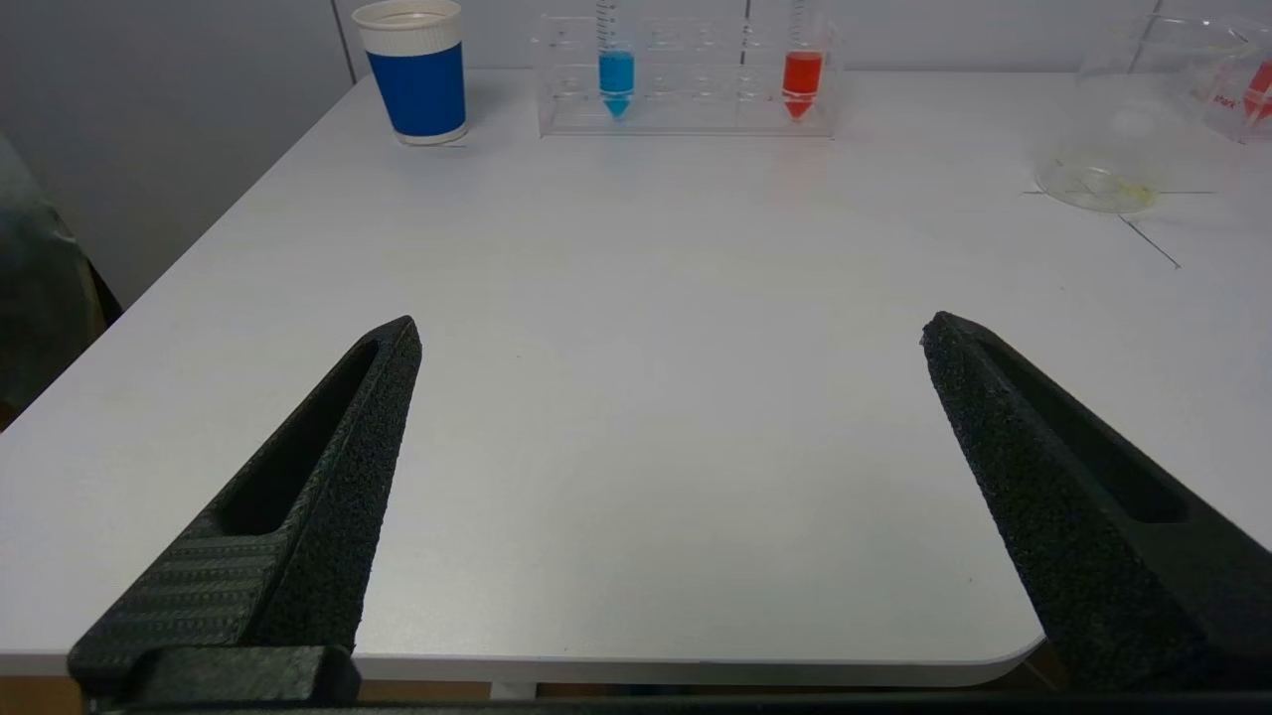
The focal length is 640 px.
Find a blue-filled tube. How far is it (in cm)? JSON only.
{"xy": [615, 82], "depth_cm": 50.1}
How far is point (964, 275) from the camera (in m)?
0.367
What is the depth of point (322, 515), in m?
0.079
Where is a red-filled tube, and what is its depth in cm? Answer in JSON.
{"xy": [801, 82], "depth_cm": 50.5}
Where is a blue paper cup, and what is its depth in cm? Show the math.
Location: (418, 73)
Opposite edges: (372, 75), (464, 69)
Apparent size = sqrt((464 - 372)^2 + (75 - 69)^2) = 92 px
Real size ≈ 6.6 cm
Distance = focal length * real size / apparent size = 640 * 6.6 / 92 = 45.9 cm
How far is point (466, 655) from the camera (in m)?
0.209
